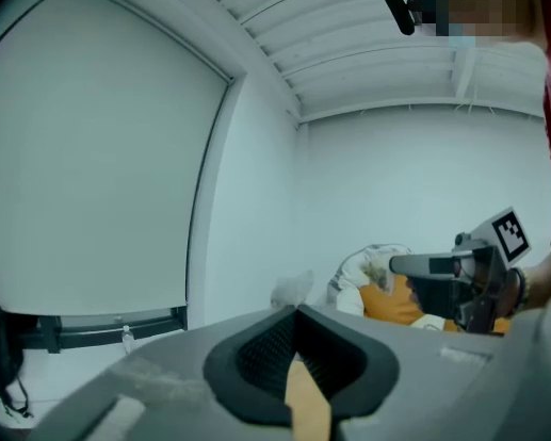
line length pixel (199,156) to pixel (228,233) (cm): 62.2
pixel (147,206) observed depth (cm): 82.8
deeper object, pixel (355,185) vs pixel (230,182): pixel (355,185)
